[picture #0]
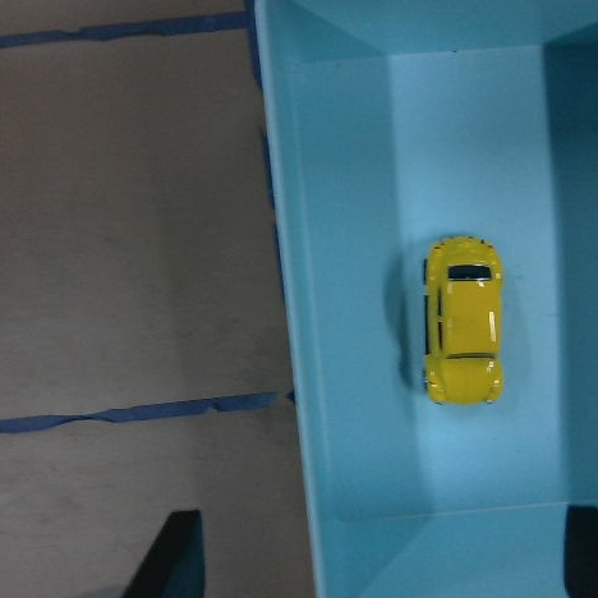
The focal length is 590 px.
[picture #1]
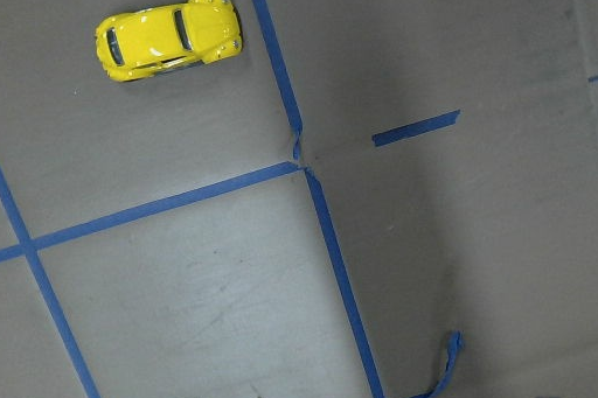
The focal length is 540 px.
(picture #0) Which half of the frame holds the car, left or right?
right
